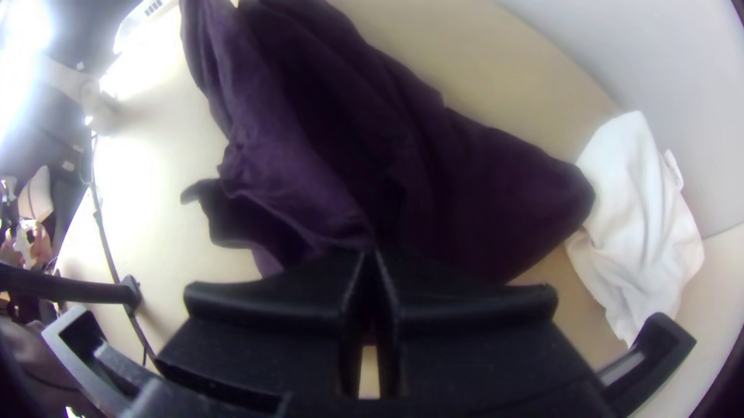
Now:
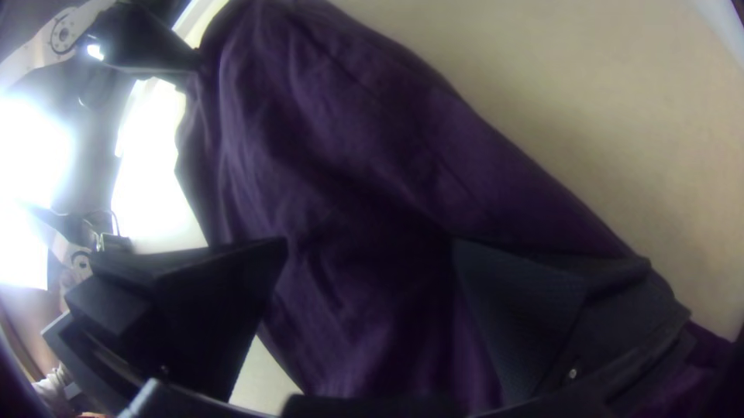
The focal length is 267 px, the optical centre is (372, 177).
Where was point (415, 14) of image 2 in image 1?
[360, 21]
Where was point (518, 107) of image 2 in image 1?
[382, 47]
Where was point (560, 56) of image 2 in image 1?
[402, 38]
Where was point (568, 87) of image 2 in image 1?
[401, 44]
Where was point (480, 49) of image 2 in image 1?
[376, 33]
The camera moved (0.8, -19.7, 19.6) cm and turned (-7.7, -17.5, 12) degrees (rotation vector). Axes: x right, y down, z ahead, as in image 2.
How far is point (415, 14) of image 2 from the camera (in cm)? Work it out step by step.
Match in image 1: (360, 21)
Lens distortion: too large to triangulate
Estimated depth: about 11.5 cm
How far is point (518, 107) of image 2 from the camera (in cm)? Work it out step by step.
Match in image 1: (382, 47)
Lens distortion: too large to triangulate
Estimated depth: about 9.1 cm
